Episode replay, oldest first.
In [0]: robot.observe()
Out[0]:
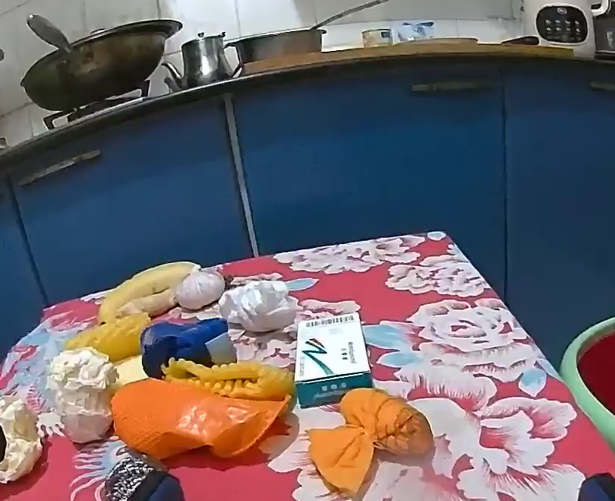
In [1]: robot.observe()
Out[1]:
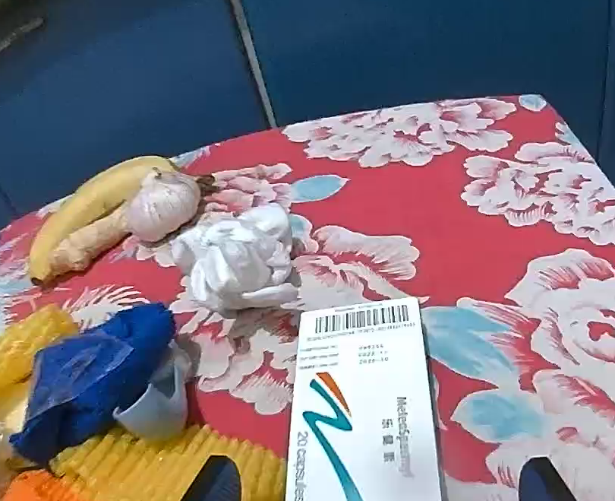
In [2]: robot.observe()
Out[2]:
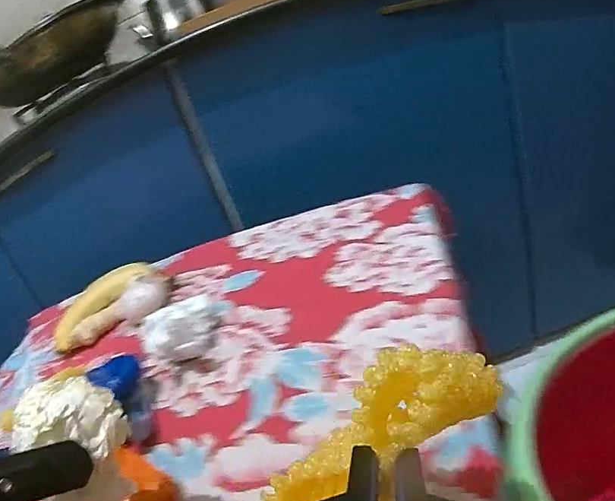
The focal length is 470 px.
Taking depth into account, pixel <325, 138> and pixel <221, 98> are 16.1 centimeters apart.
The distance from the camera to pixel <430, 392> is 12.8 centimeters.
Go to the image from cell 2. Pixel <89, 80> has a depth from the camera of 83.2 centimeters.
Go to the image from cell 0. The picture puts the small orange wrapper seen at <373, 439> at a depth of 23.0 centimeters.
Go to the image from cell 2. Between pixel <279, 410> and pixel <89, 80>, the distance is 83.5 centimeters.
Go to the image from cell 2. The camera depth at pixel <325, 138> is 66.8 centimeters.
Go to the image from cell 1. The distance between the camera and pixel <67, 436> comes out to 15.0 centimeters.
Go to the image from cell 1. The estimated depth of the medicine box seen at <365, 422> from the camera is 14.4 centimeters.
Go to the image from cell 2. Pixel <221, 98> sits 62.9 centimeters from the camera.
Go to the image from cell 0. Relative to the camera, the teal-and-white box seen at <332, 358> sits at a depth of 30.6 centimeters.
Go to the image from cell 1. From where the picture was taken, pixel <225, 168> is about 36.9 centimeters away.
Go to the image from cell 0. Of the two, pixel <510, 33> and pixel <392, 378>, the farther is pixel <510, 33>.
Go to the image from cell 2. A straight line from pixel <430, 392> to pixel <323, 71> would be 57.7 centimeters long.
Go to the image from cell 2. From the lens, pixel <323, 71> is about 62.4 centimeters away.
